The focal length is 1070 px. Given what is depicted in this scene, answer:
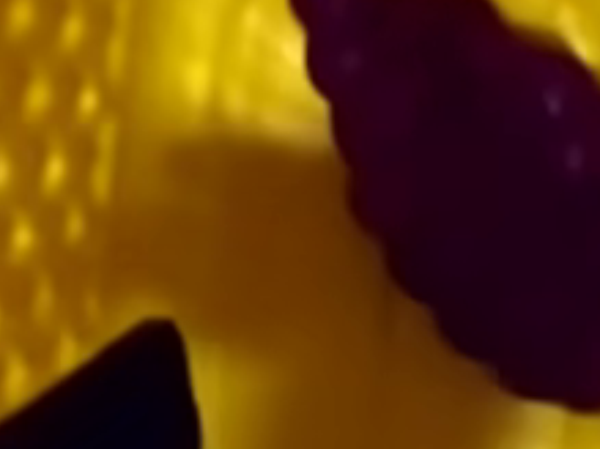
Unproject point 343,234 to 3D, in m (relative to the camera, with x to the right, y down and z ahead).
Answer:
(0.010, 0.002, 0.249)

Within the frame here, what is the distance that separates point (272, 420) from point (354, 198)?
0.060 meters

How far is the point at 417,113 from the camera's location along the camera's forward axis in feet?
0.714

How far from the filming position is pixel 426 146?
217 millimetres

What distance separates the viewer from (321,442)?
25.7 centimetres

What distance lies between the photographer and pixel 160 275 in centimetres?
24.5

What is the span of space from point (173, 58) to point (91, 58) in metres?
0.038

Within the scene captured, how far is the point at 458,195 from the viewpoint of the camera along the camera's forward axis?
0.710 feet

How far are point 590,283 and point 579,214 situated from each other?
0.048ft

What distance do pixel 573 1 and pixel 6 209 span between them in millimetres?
132

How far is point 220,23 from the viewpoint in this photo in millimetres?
239

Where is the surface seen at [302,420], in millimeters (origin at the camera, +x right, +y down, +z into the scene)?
(0, 47, 256)

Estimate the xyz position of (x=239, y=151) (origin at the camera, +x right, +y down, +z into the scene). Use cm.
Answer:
(-1.4, -1.7, 24.7)

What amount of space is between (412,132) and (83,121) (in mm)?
67

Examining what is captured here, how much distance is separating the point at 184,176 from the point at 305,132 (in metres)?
0.030

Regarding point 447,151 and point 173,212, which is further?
point 173,212

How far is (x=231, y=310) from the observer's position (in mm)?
253

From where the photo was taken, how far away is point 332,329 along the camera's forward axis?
0.828ft

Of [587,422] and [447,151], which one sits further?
[587,422]

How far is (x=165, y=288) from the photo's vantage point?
24.8 centimetres

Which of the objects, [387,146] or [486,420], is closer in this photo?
[387,146]
